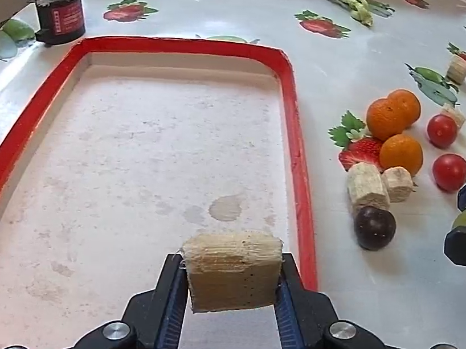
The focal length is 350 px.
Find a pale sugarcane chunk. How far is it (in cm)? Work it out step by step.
Pixel: (234, 269)
Opposite edges: (187, 273), (280, 268)
Apparent size = √((280 − 187)² + (273 − 268)²) = 93 px
Actual size ≈ 2.8 cm
Distance from the camera = focal length × actual size ÷ apparent size = 350 × 2.8 ÷ 93 = 10.5 cm
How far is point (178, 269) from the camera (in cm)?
10.6
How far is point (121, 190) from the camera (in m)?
0.23
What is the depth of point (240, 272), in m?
0.10
